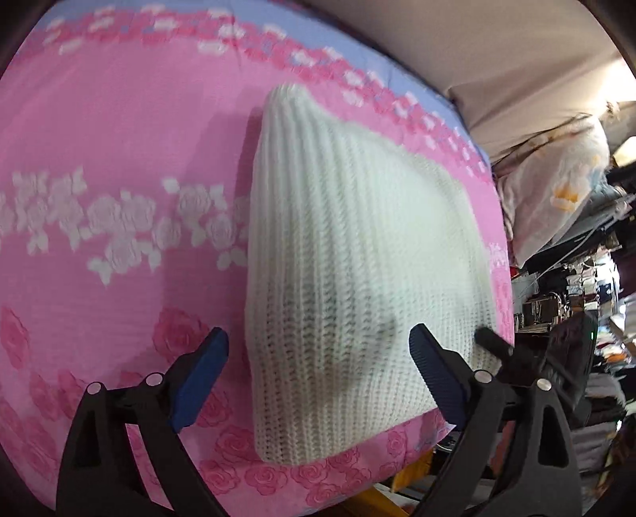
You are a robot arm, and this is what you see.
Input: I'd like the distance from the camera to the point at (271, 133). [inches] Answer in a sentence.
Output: The point at (271, 133) appears at a camera distance of 5.7 inches.
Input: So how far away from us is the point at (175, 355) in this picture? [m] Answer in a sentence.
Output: From the lens, the point at (175, 355) is about 0.117 metres away.
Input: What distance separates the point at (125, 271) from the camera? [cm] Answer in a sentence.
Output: From the lens, the point at (125, 271) is about 11.0 centimetres away.
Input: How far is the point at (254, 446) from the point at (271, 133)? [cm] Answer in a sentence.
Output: The distance from the point at (254, 446) to the point at (271, 133) is 20.9 centimetres.
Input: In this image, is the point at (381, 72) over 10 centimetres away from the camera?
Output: Yes.
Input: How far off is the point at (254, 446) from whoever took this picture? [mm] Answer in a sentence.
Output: Relative to the camera, the point at (254, 446) sits at a depth of 124 millimetres.
